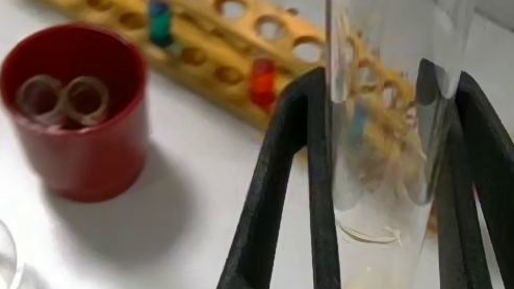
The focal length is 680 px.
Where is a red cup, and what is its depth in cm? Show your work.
Location: (88, 159)
Edge pixels: (70, 24), (77, 200)
Size in the image = √((77 − 70)² + (200 − 24)²) = 176 px
Actual size ≈ 10.8 cm
Distance from the camera = focal length × actual size / size in the image = 680 × 10.8 / 176 = 41.7 cm
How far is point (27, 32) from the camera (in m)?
0.51
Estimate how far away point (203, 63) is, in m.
0.51
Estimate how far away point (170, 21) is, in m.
0.49
